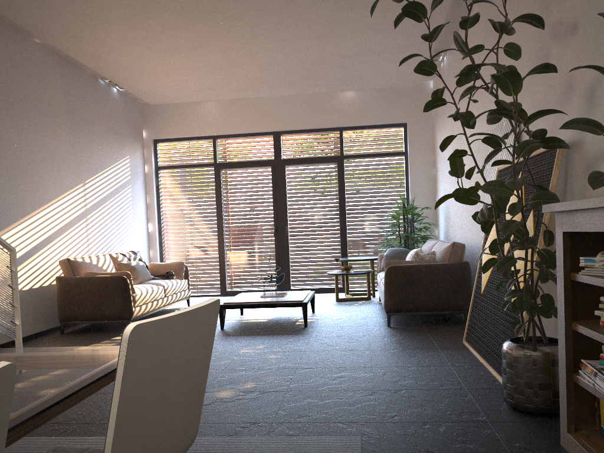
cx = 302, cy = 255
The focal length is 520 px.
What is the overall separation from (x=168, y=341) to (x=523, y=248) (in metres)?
2.77

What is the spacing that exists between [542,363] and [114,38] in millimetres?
5608

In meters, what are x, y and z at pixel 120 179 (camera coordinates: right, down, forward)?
(-2.94, -1.23, 8.43)

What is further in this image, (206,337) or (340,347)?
(340,347)

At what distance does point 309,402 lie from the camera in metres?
3.34

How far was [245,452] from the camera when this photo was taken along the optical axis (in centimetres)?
260

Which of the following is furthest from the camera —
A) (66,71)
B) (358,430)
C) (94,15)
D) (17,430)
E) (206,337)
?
(66,71)

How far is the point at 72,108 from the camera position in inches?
279

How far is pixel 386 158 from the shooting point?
917 cm

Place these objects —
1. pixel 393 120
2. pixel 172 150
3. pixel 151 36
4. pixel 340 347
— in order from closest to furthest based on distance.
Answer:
1. pixel 340 347
2. pixel 151 36
3. pixel 393 120
4. pixel 172 150

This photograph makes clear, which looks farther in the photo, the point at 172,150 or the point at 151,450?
the point at 172,150

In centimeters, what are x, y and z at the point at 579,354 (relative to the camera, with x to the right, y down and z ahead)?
(132, 47, 249)

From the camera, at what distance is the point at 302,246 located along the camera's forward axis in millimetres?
9397

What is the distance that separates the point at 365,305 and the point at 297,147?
3.36m

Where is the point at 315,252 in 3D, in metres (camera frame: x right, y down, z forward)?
(0.24, -0.04, 9.38)

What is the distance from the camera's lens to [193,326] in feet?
4.18

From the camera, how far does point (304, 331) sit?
578 centimetres

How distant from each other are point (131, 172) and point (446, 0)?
5.73m

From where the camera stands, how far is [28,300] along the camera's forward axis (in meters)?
5.98

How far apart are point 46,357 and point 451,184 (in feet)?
21.8

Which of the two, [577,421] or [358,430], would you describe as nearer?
[577,421]

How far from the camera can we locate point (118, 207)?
833 centimetres

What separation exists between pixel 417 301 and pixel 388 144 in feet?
13.9
